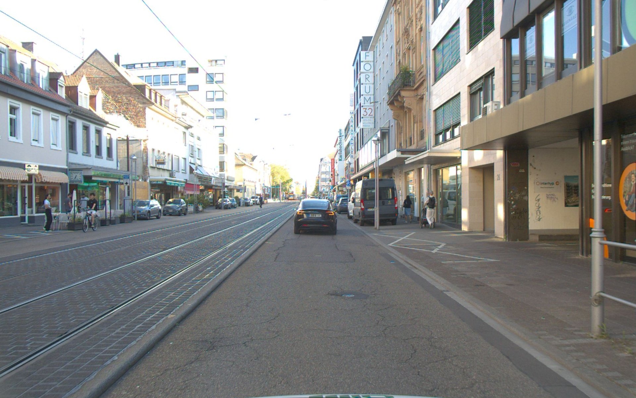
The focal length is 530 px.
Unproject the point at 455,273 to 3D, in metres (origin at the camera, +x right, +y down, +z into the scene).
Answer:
(2.62, 1.45, 10.54)

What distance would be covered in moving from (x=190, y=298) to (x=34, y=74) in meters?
31.7

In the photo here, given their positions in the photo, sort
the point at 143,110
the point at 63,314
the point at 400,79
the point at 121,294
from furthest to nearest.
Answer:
the point at 143,110
the point at 400,79
the point at 121,294
the point at 63,314

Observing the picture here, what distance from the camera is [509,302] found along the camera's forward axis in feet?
24.8

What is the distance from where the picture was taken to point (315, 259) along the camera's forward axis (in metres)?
13.0

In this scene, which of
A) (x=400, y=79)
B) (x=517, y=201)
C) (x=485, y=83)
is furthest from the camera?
(x=400, y=79)

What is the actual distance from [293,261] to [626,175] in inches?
297

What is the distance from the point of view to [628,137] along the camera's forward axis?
1291 cm

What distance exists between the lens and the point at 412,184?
3809cm

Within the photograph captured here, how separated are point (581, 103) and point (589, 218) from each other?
3.81 m

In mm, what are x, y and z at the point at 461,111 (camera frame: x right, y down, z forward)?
(6138, -3559, 23772)

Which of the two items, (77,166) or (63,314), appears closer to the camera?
(63,314)

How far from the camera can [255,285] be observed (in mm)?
9295

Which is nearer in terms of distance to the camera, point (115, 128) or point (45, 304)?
point (45, 304)

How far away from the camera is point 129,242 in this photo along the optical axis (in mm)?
17075

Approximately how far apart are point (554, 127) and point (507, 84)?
209cm

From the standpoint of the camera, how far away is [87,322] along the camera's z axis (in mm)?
6245

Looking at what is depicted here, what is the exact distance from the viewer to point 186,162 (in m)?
69.8

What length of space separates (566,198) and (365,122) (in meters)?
37.9

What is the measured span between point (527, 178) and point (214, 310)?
13847mm

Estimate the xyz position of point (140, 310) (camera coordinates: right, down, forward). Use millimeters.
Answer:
(-2342, 1402, 6861)

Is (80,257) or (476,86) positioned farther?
(476,86)

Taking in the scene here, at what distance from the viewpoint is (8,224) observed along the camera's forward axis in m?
28.8
